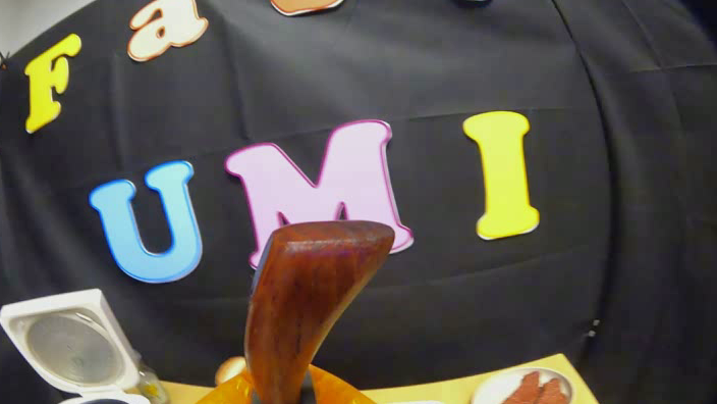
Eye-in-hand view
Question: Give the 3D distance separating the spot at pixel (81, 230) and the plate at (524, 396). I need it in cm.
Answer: 116.2 cm

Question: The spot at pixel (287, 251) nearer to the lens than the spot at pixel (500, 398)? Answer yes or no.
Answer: yes

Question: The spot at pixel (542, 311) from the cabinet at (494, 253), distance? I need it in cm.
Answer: cabinet not found

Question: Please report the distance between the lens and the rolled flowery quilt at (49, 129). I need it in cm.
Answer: rolled flowery quilt not found

